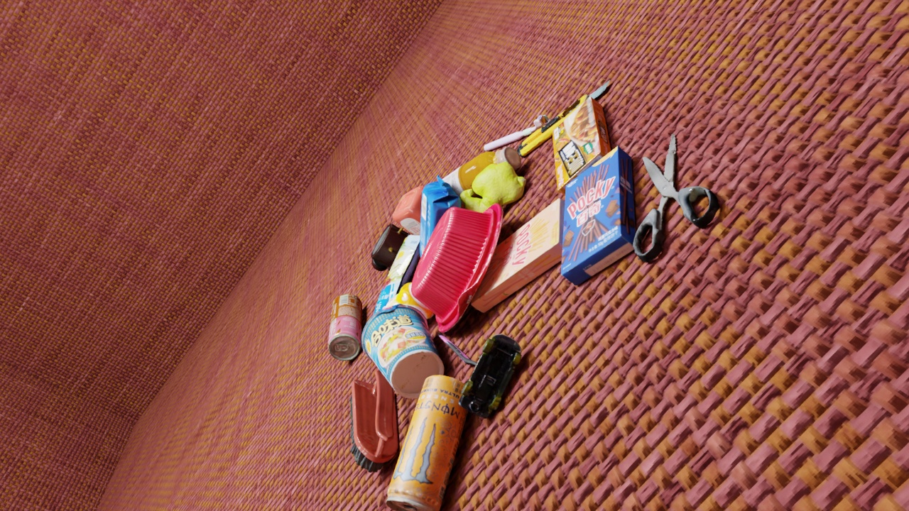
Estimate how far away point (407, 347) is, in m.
0.814
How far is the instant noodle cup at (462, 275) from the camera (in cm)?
89.0
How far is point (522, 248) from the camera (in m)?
0.805
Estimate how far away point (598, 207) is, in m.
0.714
